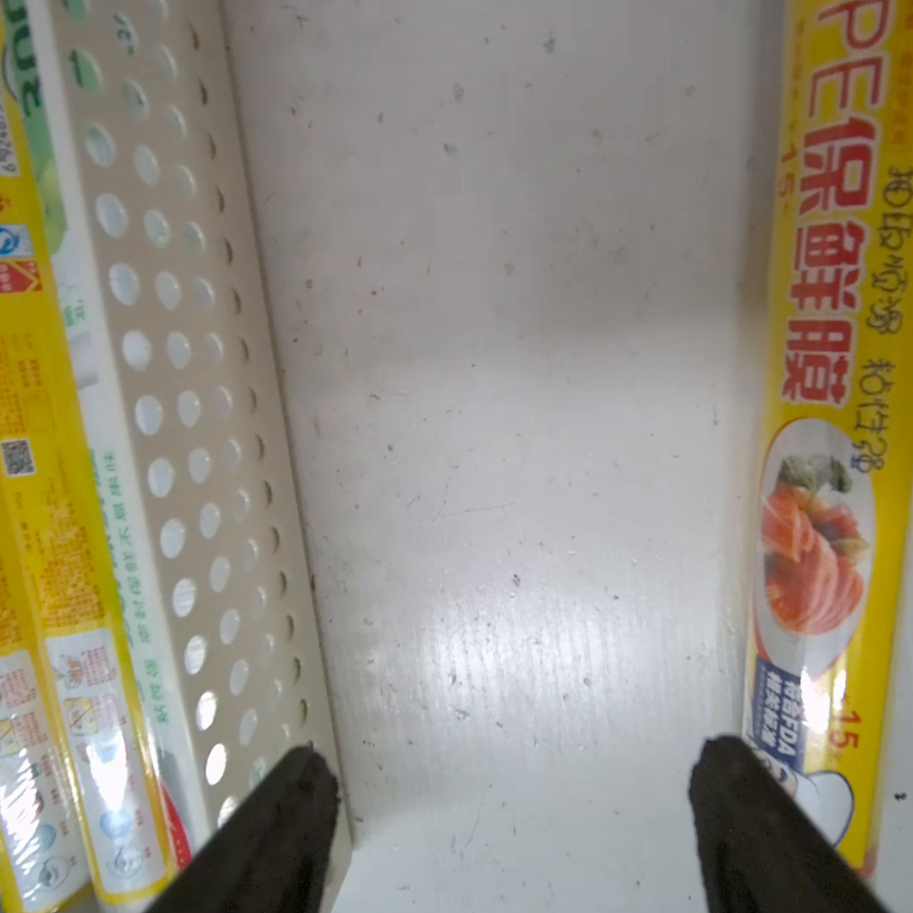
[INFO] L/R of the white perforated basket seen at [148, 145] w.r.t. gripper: left
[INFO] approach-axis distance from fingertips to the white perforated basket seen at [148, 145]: 0.10 meters
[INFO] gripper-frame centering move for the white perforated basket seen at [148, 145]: left 0.09 meters, up 0.09 meters
